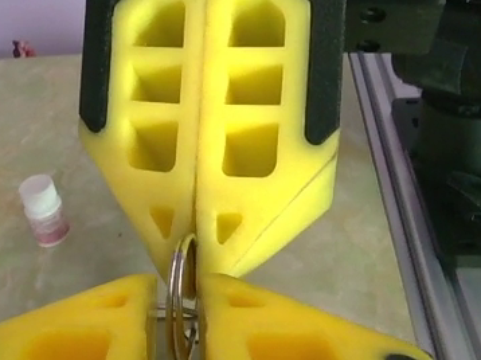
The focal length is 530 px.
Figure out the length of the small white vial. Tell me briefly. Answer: At full length, the small white vial measures close to 56 mm.
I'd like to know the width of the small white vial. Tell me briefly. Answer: The span of the small white vial from edge to edge is 25 mm.
